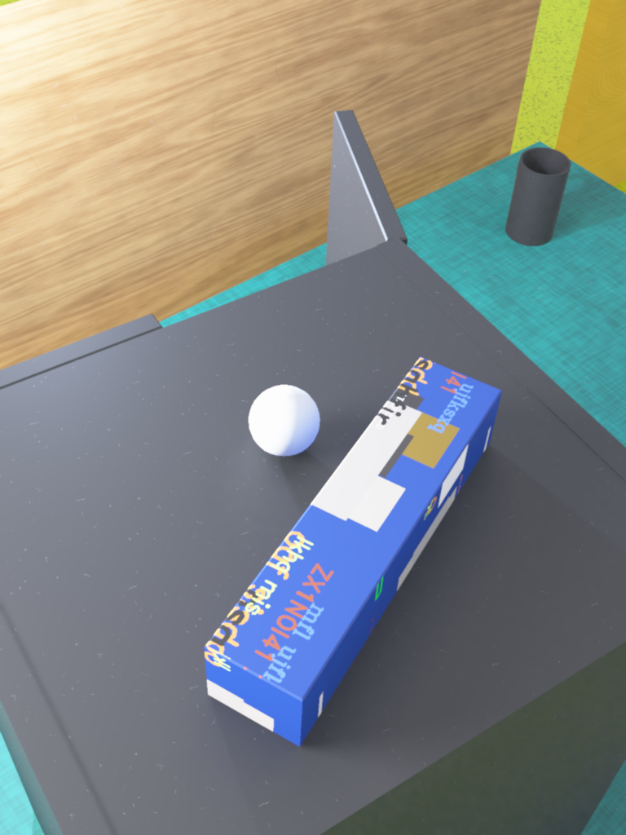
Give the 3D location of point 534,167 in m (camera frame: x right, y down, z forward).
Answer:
(0.303, -0.342, 1.414)

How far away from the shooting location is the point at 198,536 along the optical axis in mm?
490

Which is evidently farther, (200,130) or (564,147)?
(564,147)

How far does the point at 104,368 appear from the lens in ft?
1.850

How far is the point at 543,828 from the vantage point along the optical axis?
2.092ft

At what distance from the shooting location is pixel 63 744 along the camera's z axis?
0.418 meters

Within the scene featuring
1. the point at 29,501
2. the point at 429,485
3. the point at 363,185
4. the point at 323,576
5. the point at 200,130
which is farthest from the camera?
the point at 200,130

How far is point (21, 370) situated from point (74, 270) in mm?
710

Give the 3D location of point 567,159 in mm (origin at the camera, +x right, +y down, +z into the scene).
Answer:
(339, -344, 1377)

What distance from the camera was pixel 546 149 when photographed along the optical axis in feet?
4.570

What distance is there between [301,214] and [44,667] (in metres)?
1.085

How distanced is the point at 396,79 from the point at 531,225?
0.270 metres

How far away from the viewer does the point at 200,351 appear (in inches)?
22.65

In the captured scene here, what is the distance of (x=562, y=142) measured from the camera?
264.0 centimetres

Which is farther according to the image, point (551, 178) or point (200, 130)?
point (551, 178)

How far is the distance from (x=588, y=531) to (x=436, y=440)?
90mm

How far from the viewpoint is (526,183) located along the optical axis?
1370 millimetres

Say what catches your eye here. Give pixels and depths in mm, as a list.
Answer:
- ball [284, 420]: 500 mm
